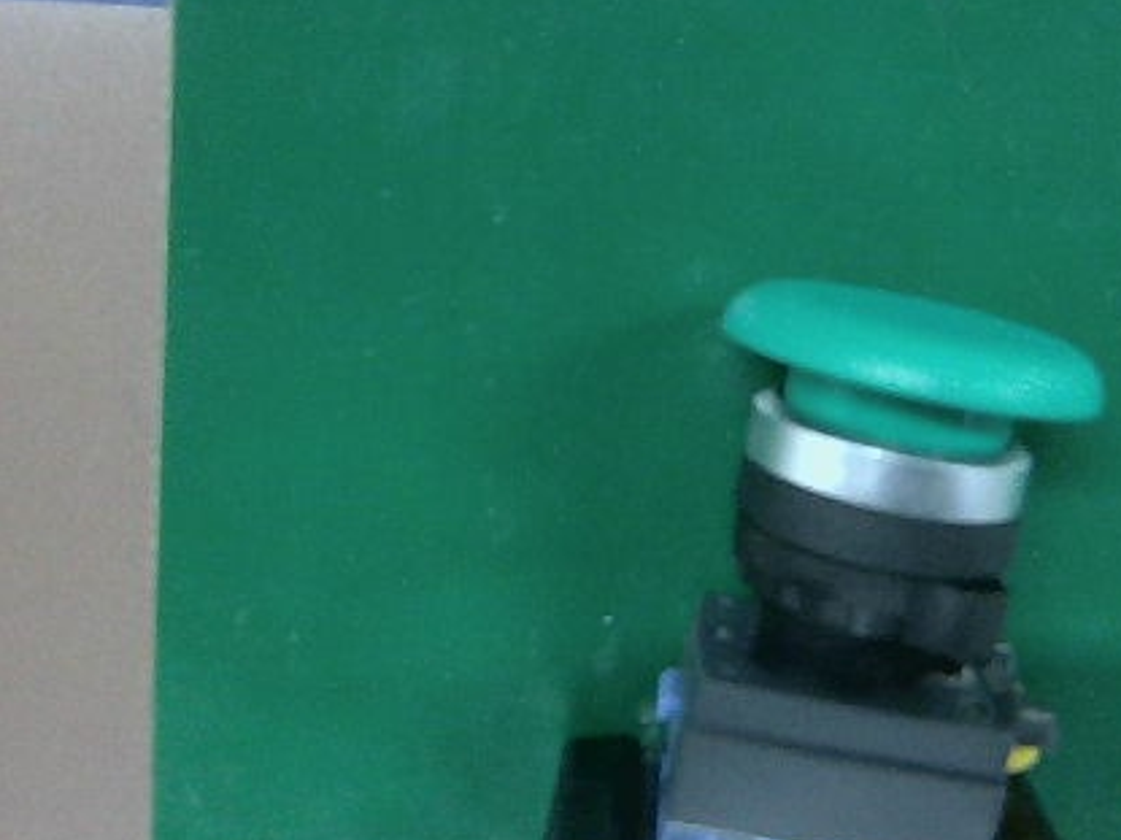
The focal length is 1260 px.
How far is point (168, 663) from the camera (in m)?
0.139
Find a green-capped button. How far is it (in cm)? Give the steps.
Pixel: (919, 376)
Edge pixels: (731, 336), (1099, 414)
Span in the image = √((1099 − 731)² + (414 − 336)²) = 376 px
True span ≈ 3.6 cm
Distance = focal length × true span ÷ span in the image = 1260 × 3.6 ÷ 376 = 12.1 cm
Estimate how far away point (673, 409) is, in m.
0.133
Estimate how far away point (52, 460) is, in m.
0.207
